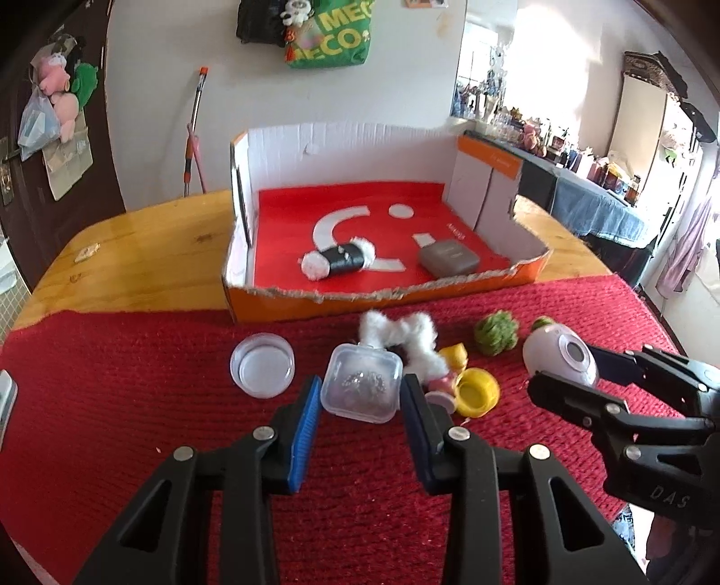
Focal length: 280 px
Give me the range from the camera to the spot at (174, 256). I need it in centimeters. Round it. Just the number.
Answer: 26
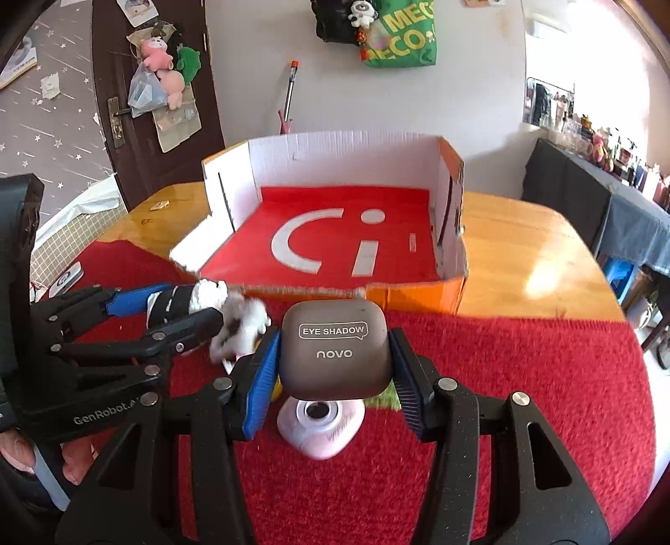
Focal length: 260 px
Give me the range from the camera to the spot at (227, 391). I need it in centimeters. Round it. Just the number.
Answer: 7
